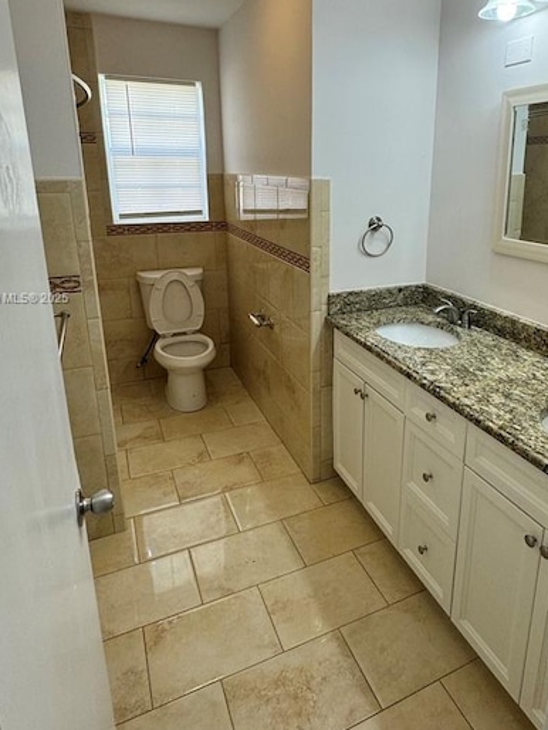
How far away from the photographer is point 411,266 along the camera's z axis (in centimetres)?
222

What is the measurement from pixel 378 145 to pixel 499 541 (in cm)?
162

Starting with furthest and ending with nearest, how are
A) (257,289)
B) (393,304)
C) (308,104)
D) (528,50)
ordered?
(257,289) → (393,304) → (308,104) → (528,50)

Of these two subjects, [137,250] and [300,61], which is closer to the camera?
[300,61]

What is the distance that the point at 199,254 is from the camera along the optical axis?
137 inches

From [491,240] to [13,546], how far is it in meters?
1.84

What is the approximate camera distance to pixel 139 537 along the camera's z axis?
2266mm

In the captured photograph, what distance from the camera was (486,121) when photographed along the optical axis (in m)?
1.71

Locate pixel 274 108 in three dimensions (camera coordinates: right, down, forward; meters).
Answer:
(0.01, -1.29, 2.20)

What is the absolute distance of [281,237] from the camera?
235 cm

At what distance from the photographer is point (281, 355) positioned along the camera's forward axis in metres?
2.63

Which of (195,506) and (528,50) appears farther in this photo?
(195,506)

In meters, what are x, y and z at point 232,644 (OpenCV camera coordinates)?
(-0.12, 0.92, 1.78)

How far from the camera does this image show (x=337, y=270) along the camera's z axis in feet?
6.91

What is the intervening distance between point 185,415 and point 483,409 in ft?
7.30

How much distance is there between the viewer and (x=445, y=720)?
1.48 meters

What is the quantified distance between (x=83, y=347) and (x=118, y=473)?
1.93ft

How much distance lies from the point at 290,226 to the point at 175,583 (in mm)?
1580

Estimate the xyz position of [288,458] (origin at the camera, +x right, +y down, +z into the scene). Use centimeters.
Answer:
(11, 48, 270)

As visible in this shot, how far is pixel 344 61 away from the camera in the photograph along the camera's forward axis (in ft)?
5.85

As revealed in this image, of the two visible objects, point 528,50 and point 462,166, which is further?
point 462,166

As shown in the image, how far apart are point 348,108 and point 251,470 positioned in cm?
185

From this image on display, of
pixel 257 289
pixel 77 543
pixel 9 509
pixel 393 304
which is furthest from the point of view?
pixel 257 289
